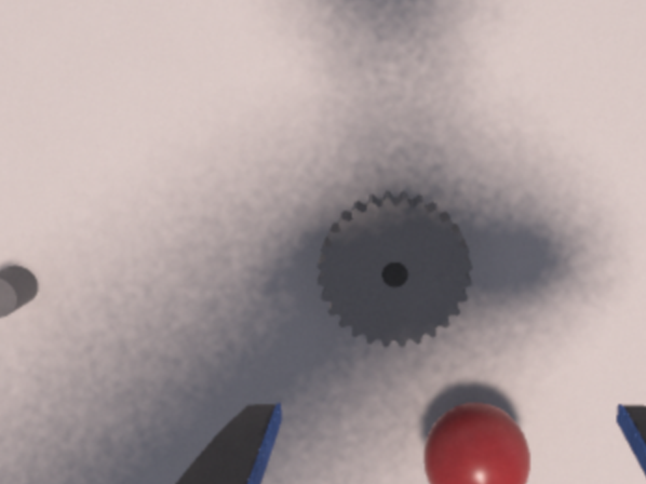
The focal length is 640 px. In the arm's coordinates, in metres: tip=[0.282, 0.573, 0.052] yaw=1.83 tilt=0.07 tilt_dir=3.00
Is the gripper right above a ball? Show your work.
Ball: at (477, 460)
Going straight down, the gripper lands at: (429, 295)
Error right in the image ≈ 0.016 m
Error up in the image ≈ -0.053 m
Image right, in the arm's axes = (cos(yaw), sin(yaw)) = (cos(1.83), sin(1.83)) = (-0.256, 0.967)
Image up, in the arm's axes = (-sin(yaw), cos(yaw)) = (-0.967, -0.256)
Move = error right * image right + error up * image up = 0.016 * (-0.256, 0.967) + (-0.053) * (-0.967, -0.256) = (0.047, 0.029) m
Goal = tip + move = (0.282, 0.573) + (0.047, 0.029) = (0.329, 0.602) m
Distance to move = sqrt(0.047^2 + 0.029^2) = 0.055 m
Lined up (within 0.02 m)? 0.055 >= 0.02, so no
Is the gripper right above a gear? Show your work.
Gear: at (388, 293)
Going straight down, the gripper lands at: (429, 295)
Error right in the image ≈ -0.014 m
Error up in the image ≈ 0.001 m
Image right, in the arm's axes = (cos(yaw), sin(yaw)) = (cos(1.83), sin(1.83)) = (-0.256, 0.967)
Image up, in the arm's axes = (-sin(yaw), cos(yaw)) = (-0.967, -0.256)
Move = error right * image right + error up * image up = -0.014 * (-0.256, 0.967) + 0.001 * (-0.967, -0.256) = (0.003, -0.014) m
Goal = tip + move = (0.282, 0.573) + (0.003, -0.014) = (0.285, 0.559) m
Distance to move = sqrt(0.003^2 + (-0.014)^2) = 0.014 m
Lined up (within 0.02 m)? 0.014 < 0.02, so yes
